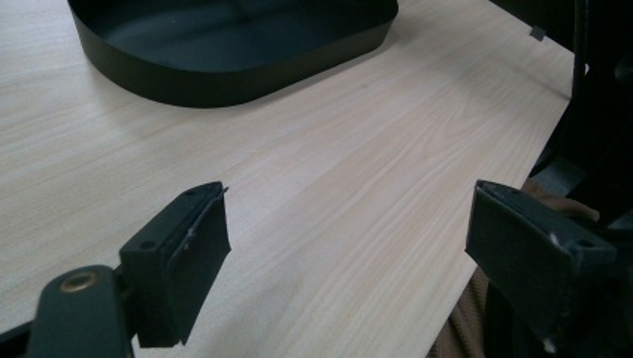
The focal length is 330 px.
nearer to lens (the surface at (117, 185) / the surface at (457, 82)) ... The surface at (117, 185).
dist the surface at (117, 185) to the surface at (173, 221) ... 0.12 m.
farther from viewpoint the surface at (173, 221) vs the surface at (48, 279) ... The surface at (48, 279).
